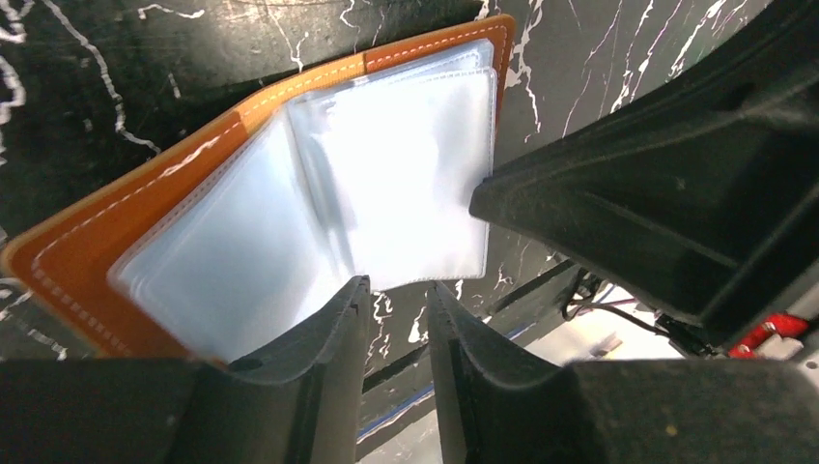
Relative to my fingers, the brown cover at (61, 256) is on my left.
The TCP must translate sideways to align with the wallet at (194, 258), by 5.0 centimeters to the left.
